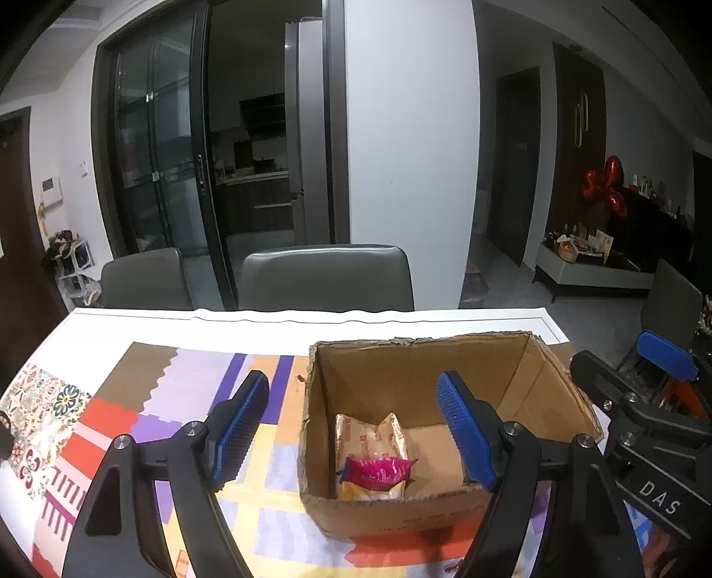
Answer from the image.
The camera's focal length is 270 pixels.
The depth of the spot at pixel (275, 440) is 31 centimeters.
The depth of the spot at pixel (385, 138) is 102 centimeters.
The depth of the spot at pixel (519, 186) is 229 centimeters.
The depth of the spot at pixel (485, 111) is 248 centimeters.
